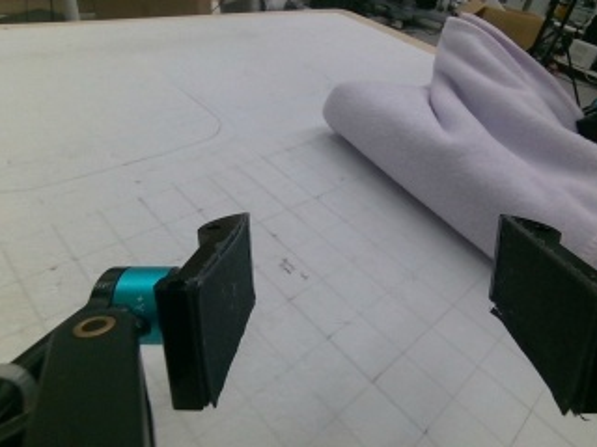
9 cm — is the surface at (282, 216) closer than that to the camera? No.
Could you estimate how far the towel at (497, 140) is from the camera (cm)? 22.9 cm.
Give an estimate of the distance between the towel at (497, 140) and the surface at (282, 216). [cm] 13.4 cm.
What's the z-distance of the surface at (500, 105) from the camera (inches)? 9.3 in.
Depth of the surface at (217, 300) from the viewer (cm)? 7.8 cm.
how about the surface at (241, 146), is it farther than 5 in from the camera Yes.
